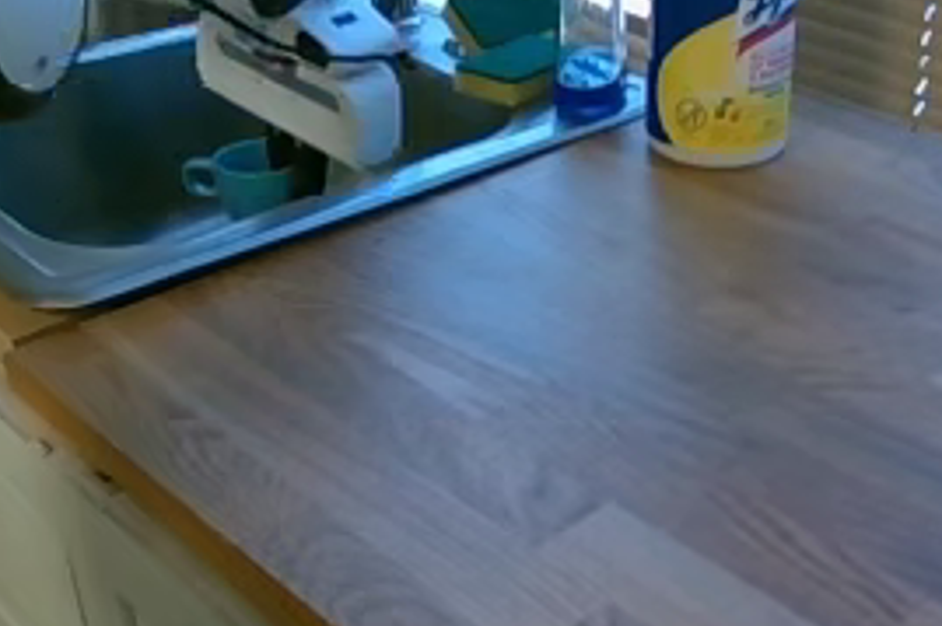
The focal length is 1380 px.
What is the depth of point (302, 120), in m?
1.049
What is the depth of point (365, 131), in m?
1.004
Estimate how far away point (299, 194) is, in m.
1.108
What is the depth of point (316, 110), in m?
1.033
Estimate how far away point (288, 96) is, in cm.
104.8
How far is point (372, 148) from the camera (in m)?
1.016
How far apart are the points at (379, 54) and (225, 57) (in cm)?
16.1
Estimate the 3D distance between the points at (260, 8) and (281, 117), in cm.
18.0
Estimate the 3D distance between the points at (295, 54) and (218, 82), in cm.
13.9
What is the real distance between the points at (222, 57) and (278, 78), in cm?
6.7
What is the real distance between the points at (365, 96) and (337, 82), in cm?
2.2
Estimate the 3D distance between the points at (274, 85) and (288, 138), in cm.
4.7
